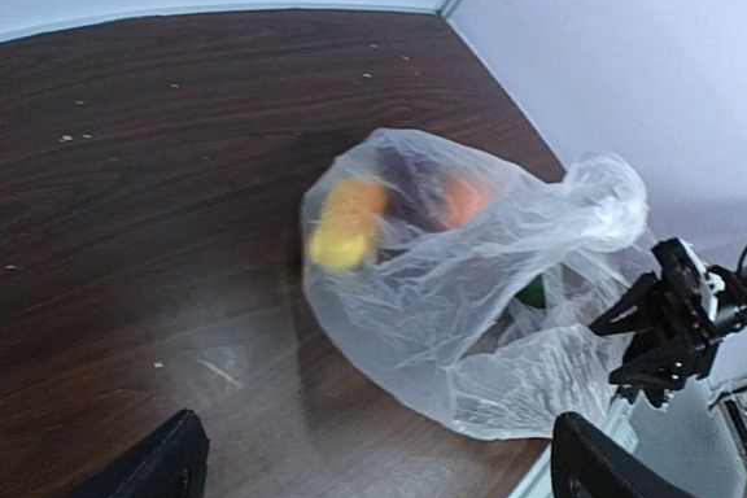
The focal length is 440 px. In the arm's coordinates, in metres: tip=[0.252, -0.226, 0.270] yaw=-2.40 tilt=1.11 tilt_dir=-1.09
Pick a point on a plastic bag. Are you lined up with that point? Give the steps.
Plastic bag: at (442, 274)
Where the gripper would land, going straight down: (219, 461)
Gap right in the picture ≈ 0.098 m
Gap up in the picture ≈ 0.116 m
Picture right, in the arm's axes = (cos(yaw), sin(yaw)) = (cos(-2.40), sin(-2.40)) = (-0.737, -0.675)
Picture up, in the arm's axes = (-sin(yaw), cos(yaw)) = (0.675, -0.737)
Move = gap right · picture right + gap up · picture up = 0.098 · (-0.737, -0.675) + 0.116 · (0.675, -0.737) = (0.006, -0.152) m
Goal = tip + move = (0.252, -0.226) + (0.006, -0.152) = (0.258, -0.378) m
Length of the move = √(0.006² + (-0.152)²) = 0.152 m
Lined up (within 0.02 m)? 0.152 ≥ 0.02, so no
